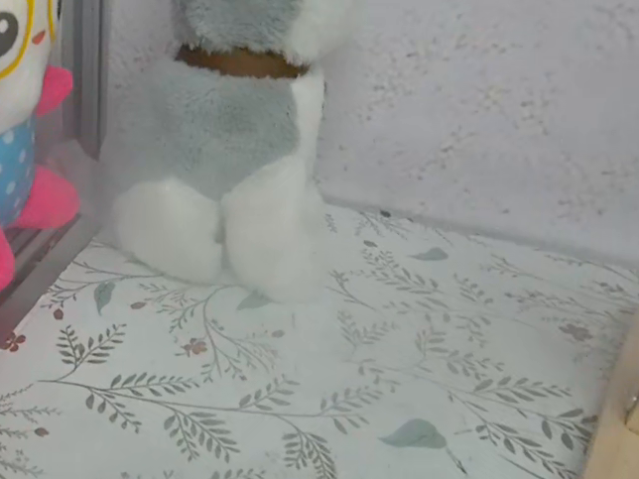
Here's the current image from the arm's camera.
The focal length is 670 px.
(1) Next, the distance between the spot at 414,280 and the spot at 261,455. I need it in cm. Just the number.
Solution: 18
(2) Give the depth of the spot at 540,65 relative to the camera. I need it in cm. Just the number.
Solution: 53
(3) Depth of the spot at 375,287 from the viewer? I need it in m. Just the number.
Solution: 0.46
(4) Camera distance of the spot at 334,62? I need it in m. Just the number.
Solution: 0.54
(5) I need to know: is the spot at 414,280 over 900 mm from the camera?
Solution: nope
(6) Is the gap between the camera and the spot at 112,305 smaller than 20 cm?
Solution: nope
